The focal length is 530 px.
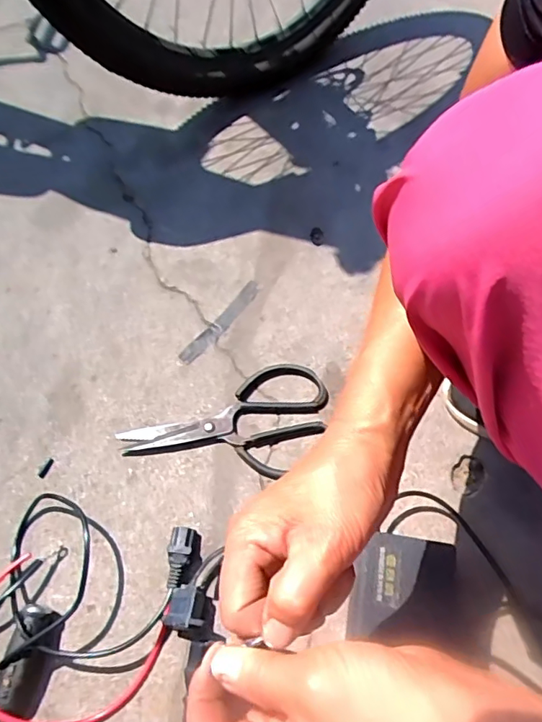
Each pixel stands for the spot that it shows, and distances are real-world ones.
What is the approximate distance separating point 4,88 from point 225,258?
0.495 m

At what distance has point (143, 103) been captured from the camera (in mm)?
752

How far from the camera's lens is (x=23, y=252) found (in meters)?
0.672

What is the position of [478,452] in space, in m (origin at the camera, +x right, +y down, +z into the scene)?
(0.208, 0.092, 0.526)

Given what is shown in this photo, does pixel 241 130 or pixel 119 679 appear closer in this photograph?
pixel 119 679

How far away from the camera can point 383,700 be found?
20.5cm

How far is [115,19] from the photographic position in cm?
60.7

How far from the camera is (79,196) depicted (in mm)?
700

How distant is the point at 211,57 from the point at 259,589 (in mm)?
693

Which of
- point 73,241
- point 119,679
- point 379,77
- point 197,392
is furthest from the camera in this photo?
point 379,77

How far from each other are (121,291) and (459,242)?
51.5 cm

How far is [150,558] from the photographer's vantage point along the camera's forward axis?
0.502m

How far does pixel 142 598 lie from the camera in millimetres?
485

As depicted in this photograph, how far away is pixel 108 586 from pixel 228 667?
293 millimetres

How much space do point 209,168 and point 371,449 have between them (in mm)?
547

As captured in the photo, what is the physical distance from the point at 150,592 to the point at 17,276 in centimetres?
41.3

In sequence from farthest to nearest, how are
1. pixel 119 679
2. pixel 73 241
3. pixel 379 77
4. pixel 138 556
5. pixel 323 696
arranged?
pixel 379 77, pixel 73 241, pixel 138 556, pixel 119 679, pixel 323 696

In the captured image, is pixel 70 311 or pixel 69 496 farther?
pixel 70 311

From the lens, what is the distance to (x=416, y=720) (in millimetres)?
200

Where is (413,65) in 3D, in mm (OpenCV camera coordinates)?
(208, -431, 770)

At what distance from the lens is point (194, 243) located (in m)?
0.659

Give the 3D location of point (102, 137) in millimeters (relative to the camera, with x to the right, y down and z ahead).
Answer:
(-239, -317, 748)

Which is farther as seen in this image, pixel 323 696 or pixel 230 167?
pixel 230 167
